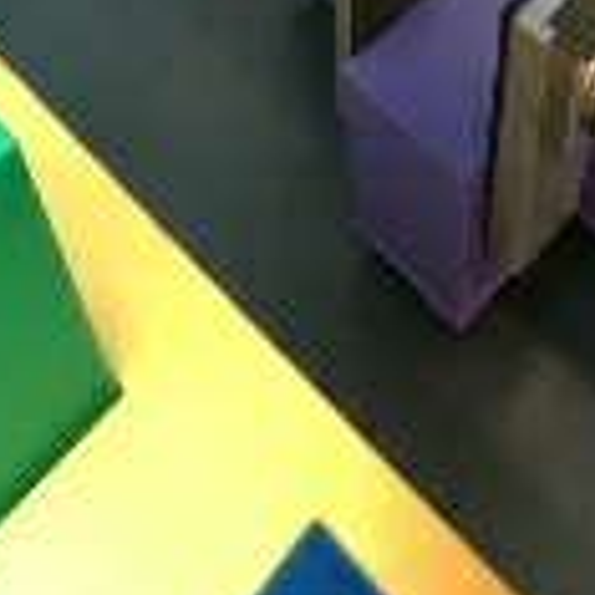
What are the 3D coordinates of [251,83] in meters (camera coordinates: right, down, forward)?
(-0.010, -0.039, 0.196)

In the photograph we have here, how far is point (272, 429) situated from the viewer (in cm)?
8.4

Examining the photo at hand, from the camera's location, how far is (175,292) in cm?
9.5

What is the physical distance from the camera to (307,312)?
0.525 ft

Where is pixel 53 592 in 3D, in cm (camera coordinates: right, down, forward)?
(-2.3, 2.1, 7.9)

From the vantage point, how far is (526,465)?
0.451ft

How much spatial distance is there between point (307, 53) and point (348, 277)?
0.185 ft

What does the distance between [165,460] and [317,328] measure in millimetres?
76

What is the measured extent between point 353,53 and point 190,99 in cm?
6.3

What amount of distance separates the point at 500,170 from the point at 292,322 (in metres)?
0.053

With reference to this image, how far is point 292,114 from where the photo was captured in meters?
0.189

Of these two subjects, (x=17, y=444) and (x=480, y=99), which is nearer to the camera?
(x=17, y=444)

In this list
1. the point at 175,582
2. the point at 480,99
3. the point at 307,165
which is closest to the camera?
the point at 175,582

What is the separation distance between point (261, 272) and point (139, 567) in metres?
0.091

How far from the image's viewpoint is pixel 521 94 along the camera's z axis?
0.111 metres

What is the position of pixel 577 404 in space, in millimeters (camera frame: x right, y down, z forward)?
(52, 15, 142)

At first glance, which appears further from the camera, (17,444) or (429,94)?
(429,94)

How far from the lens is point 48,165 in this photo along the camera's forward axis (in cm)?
10.8

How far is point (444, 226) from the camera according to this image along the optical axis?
132mm

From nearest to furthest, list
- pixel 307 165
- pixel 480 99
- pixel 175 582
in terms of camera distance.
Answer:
pixel 175 582, pixel 480 99, pixel 307 165

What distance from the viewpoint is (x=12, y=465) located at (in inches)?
3.27

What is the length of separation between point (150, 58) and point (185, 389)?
0.130 meters

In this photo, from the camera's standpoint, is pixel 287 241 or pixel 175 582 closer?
pixel 175 582
